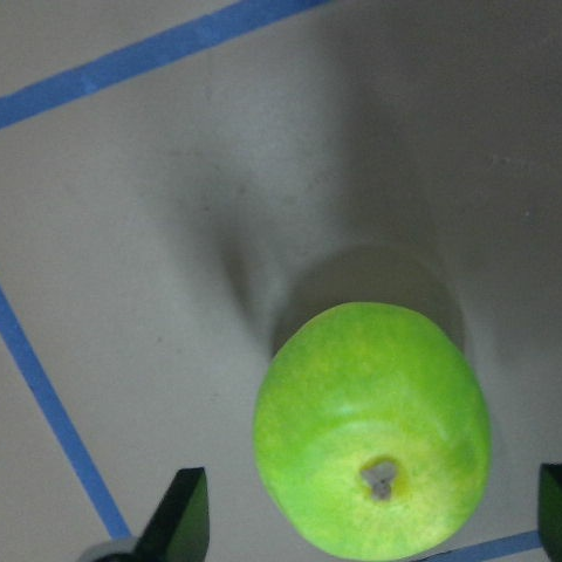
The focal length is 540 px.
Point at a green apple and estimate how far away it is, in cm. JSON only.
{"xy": [372, 430], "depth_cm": 14.8}
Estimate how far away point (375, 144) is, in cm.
18.9
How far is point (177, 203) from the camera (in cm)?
19.7
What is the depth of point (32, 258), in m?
0.206
